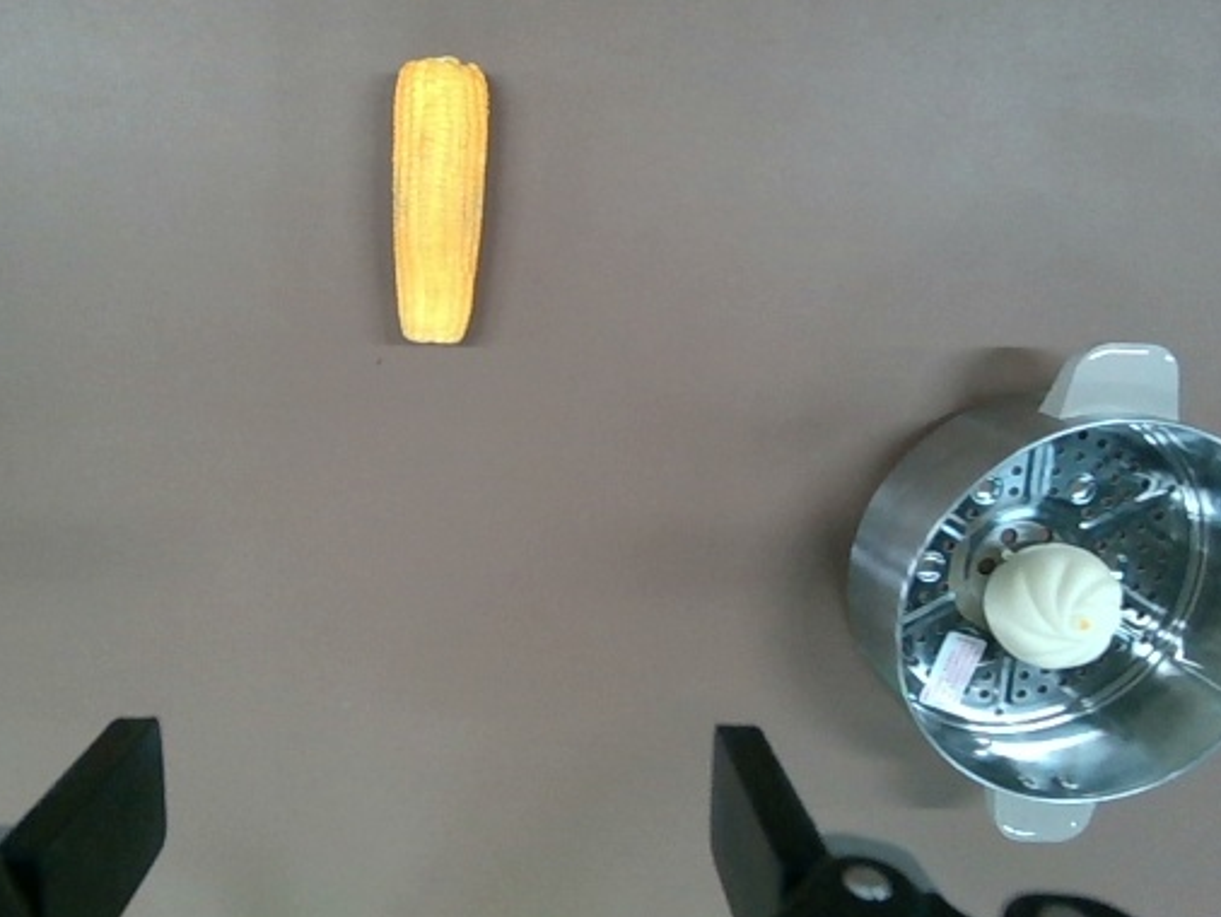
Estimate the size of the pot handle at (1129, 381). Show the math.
Physical span ≈ 6.9 cm
Edge pixels: (1056, 380), (1179, 382)
Apparent span = √((1179 - 1056)² + (382 - 380)²) = 123 px
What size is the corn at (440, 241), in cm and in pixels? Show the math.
Physical span ≈ 15.1 cm
Edge pixels: (440, 59), (440, 341)
Apparent span = 341 - 59 = 282 px
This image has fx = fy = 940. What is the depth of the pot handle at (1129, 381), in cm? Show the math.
Distance = focal length × physical span / apparent span = 940 × 6.9 / 123 = 52.7 cm
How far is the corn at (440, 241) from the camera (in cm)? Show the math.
Distance = focal length × physical span / apparent span = 940 × 15.1 / 282 = 50.3 cm
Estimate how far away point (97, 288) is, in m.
0.551
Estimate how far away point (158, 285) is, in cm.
55.1
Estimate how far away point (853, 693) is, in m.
0.624
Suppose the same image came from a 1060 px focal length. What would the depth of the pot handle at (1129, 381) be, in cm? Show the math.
Distance = focal length × physical span / apparent span = 1060 × 6.9 / 123 = 59.5 cm
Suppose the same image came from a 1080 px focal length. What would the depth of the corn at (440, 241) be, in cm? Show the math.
Distance = focal length × physical span / apparent span = 1080 × 15.1 / 282 = 57.8 cm
